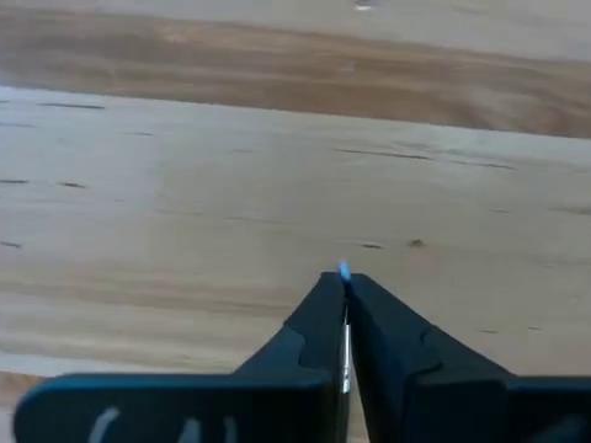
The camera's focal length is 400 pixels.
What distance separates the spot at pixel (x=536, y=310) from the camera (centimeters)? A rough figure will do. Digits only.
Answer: 8
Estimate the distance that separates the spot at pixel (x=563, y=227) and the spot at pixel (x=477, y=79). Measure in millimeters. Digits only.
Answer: 35
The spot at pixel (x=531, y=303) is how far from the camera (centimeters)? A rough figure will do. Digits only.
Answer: 8
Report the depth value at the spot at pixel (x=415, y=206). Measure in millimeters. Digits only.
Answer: 80
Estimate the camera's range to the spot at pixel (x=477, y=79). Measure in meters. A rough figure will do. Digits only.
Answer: 0.07
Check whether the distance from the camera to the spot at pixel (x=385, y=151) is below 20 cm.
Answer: yes
